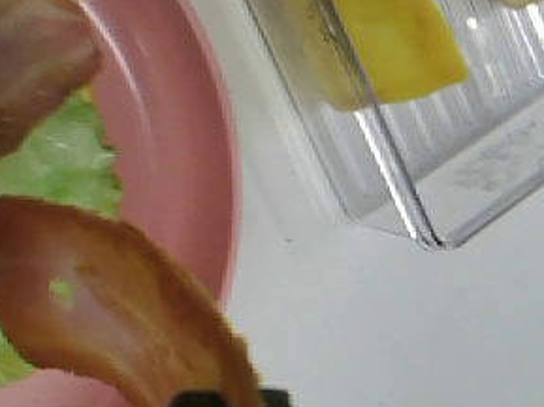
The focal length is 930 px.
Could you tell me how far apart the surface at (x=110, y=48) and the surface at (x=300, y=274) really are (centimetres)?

about 10.6 cm

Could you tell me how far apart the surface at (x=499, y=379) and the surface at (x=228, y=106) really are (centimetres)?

about 17.3 cm

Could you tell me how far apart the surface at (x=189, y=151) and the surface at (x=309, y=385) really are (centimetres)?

about 10.0 cm

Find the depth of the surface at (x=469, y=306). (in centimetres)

about 36.7 cm

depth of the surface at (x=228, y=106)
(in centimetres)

about 27.8 cm

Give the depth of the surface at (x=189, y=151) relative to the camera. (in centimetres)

about 28.5 cm

